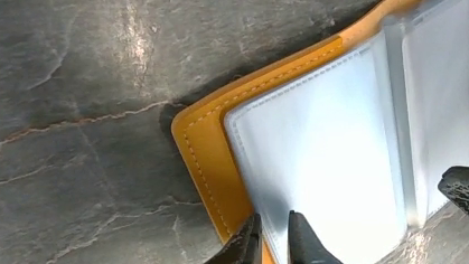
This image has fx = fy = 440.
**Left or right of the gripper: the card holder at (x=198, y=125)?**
left

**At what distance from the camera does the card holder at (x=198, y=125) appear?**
12 cm

